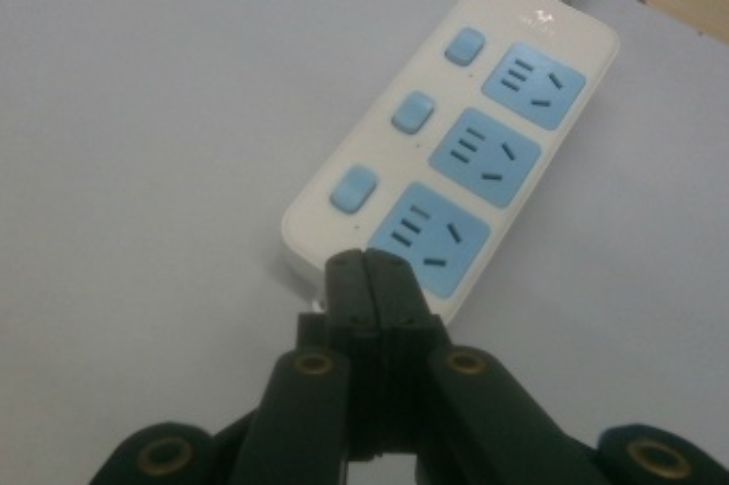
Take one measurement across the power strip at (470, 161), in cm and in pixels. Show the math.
Real span ≈ 6.9 cm
Edges: (377, 103), (526, 196)
Span in pixels = √((526 - 377)² + (196 - 103)²) = 176 px
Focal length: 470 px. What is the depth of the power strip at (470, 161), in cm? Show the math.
Depth = focal length · real span / span in pixels = 470 · 6.9 / 176 = 18.4 cm
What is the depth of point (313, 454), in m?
0.054
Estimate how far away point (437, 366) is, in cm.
7.0
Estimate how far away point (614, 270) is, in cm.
19.6
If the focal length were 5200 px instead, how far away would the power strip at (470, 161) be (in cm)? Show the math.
Depth = focal length · real span / span in pixels = 5200 · 6.9 / 176 = 203.9 cm
